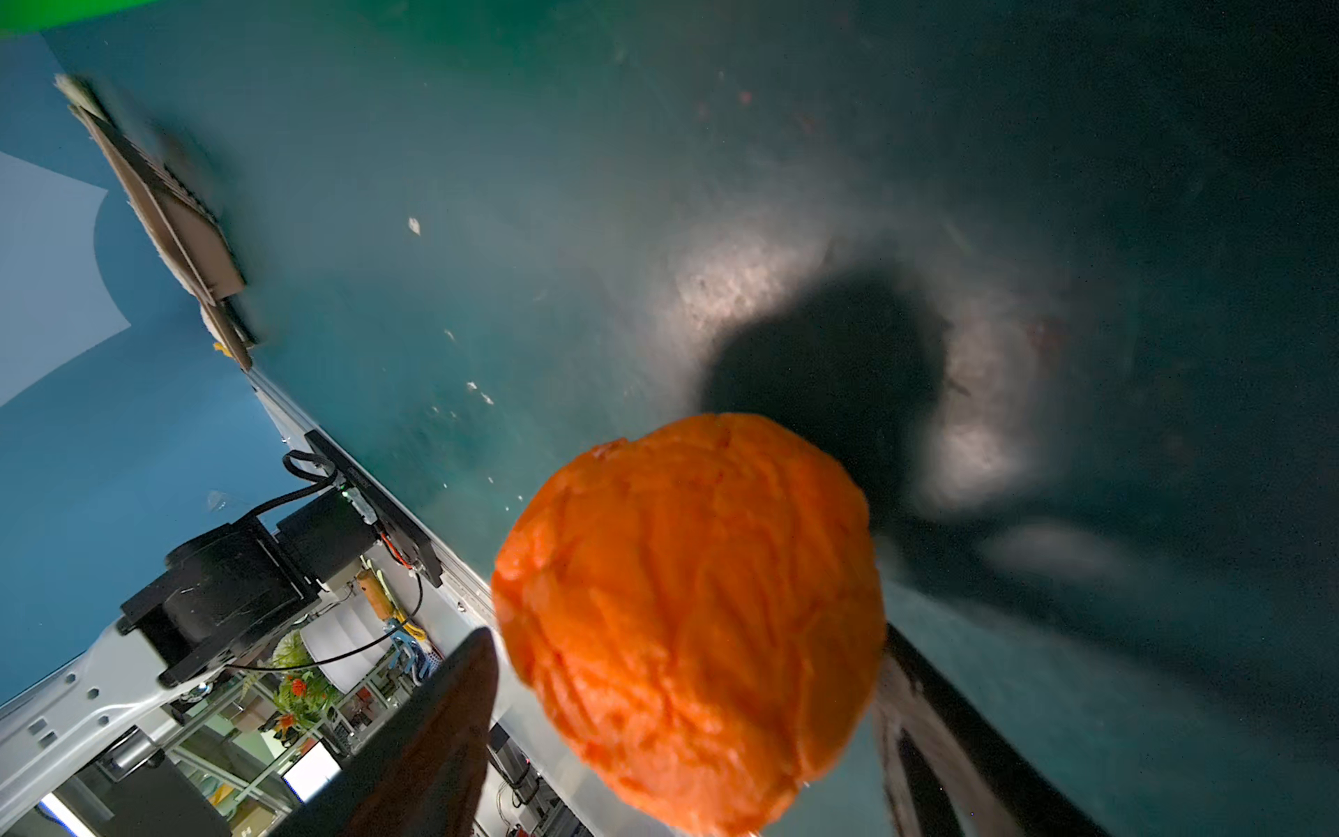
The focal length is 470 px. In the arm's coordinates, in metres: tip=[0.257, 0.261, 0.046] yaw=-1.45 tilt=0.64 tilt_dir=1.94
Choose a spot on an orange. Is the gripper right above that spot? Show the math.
Orange: pixel (690, 602)
Going straight down, the gripper lands at: (765, 527)
Error right in the picture ≈ 0.007 m, ignoring height (the point only appears left of the landing spot because of the viewpoint)
Error up in the picture ≈ 0.031 m, ignoring height (the point only appears below the landing spot because of the viewpoint)
Picture right, in the arm's axes = (cos(yaw), sin(yaw)) = (cos(-1.45), sin(-1.45)) = (0.121, -0.993)
Picture up, in the arm's axes = (-sin(yaw), cos(yaw)) = (0.993, 0.121)
Move = error right × picture right + error up × picture up = 0.007 × (0.121, -0.993) + 0.031 × (0.993, 0.121) = (0.032, -0.003) m
New position = tip + move = (0.257, 0.261) + (0.032, -0.003) = (0.289, 0.258) m
Distance to move = √(0.032² + (-0.003)²) = 0.032 m
Lined up (within 0.02 m)? 0.032 ≥ 0.02, so no
